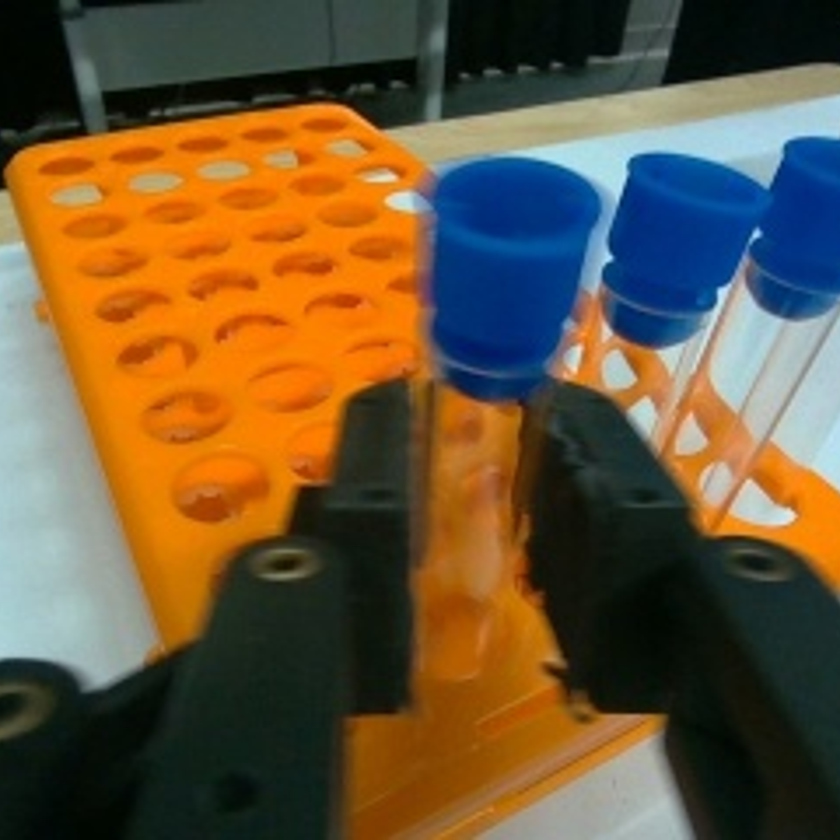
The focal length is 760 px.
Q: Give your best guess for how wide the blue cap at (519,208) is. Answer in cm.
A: My estimate is 1.1 cm.
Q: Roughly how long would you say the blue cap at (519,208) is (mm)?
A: It comes to about 20 mm.
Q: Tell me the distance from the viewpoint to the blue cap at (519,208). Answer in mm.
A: Roughly 63 mm.
